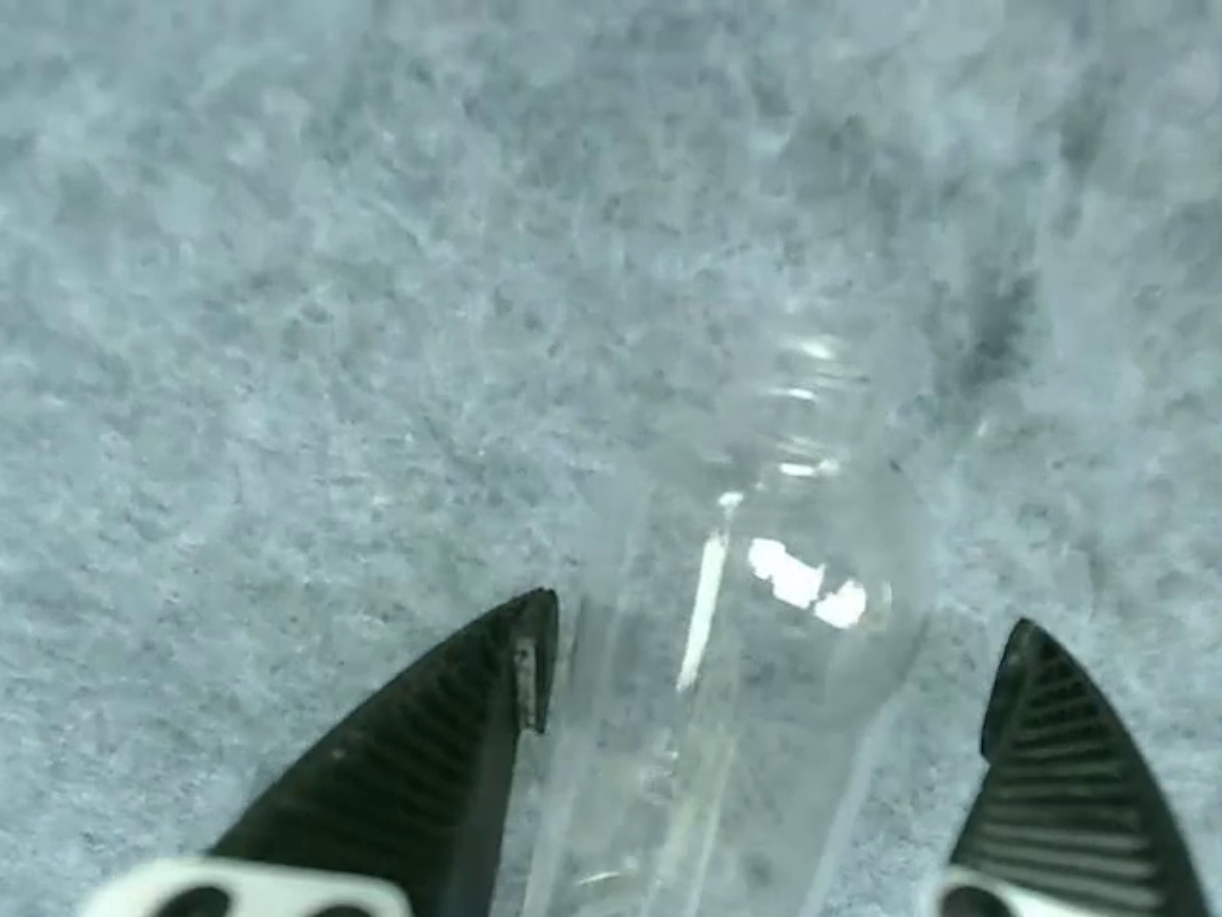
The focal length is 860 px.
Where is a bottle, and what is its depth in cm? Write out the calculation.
Location: (749, 629)
Endpoints: (578, 600), (907, 671)
Size in pixels = √((907 - 578)² + (671 - 600)²) = 337 px
Physical size ≈ 5.4 cm
Depth = focal length · physical size / size in pixels = 860 · 5.4 / 337 = 13.8 cm
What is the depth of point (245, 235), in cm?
11.1
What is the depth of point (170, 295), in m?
0.115
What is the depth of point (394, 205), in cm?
10.9
